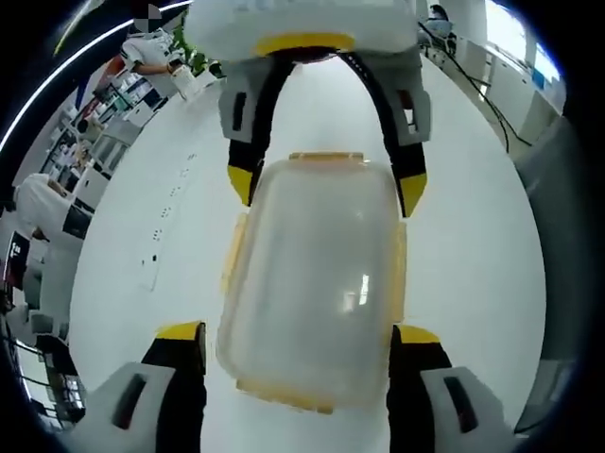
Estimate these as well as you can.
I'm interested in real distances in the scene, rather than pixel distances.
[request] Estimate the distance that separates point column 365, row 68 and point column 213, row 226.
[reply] Straight-line distance, point column 365, row 68 to point column 213, row 226: 24.1 centimetres.
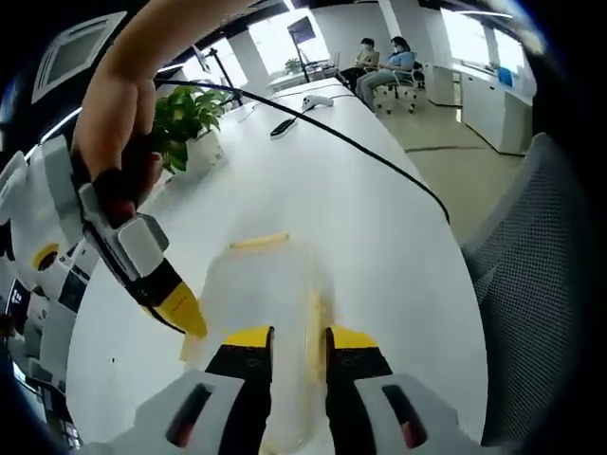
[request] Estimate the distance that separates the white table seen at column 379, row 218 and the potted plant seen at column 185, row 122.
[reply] Straight-line distance, the white table seen at column 379, row 218 to the potted plant seen at column 185, row 122: 52.7 centimetres.
